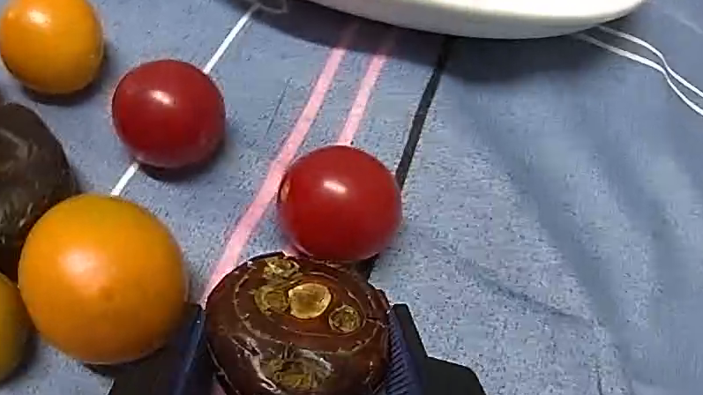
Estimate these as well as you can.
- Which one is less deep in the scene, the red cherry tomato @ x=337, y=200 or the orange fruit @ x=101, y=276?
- Closer: the orange fruit
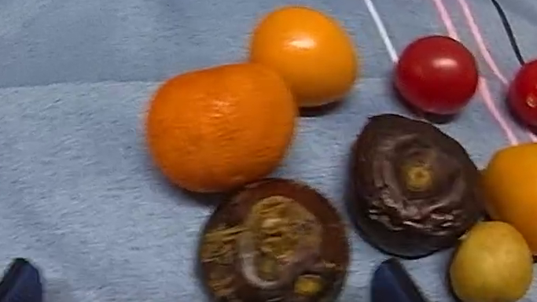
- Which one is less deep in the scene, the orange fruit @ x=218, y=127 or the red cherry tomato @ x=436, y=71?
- Closer: the orange fruit
